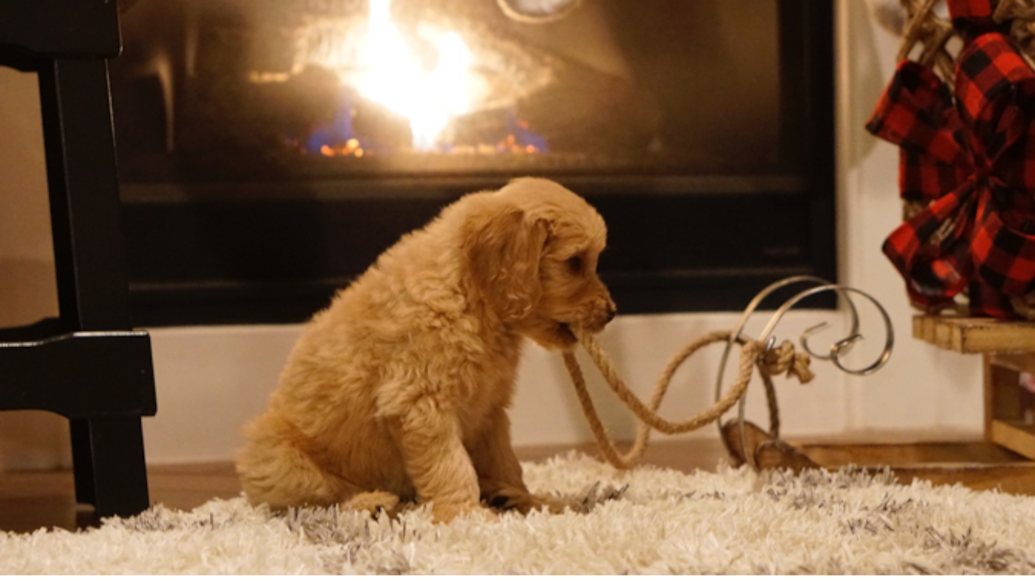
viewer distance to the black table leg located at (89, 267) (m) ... 1.29
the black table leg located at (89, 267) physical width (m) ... 0.05
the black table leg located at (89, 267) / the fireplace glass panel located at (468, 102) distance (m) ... 0.59
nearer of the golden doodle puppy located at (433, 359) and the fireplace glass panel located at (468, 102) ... golden doodle puppy
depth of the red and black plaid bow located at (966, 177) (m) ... 1.45
